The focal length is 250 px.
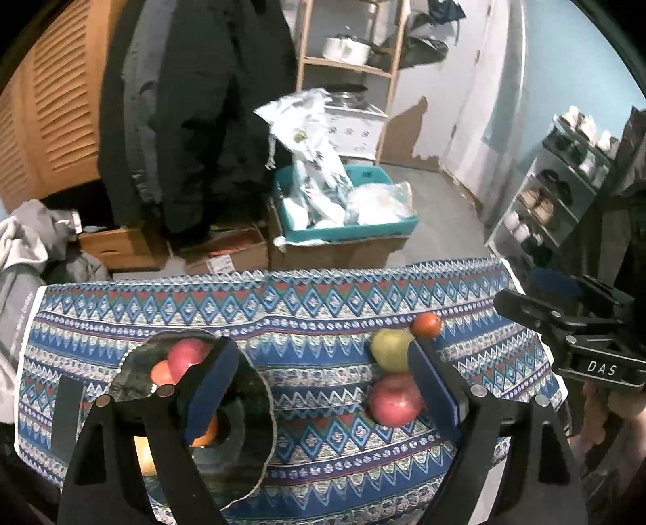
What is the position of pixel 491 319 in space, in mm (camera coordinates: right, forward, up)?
(356, 426, -99)

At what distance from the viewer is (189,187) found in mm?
477

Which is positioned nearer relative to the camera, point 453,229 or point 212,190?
point 212,190

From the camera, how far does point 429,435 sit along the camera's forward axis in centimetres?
27.6

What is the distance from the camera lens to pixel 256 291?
1.252ft

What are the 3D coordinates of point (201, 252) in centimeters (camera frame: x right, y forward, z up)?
(-38.9, 73.5, 6.6)

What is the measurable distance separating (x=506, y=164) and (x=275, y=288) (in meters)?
1.553

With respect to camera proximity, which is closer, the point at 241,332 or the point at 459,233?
the point at 241,332

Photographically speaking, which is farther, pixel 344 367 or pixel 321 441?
pixel 344 367

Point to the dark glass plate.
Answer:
(246, 452)

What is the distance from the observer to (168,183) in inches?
17.11

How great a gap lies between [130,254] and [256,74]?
0.714 meters

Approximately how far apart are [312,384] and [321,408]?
3.5 cm

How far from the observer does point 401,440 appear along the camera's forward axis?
272 mm

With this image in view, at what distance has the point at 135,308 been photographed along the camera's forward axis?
0.328 m

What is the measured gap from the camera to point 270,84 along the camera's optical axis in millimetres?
446

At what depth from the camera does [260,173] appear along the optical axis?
561 millimetres

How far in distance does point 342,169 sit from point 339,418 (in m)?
0.628
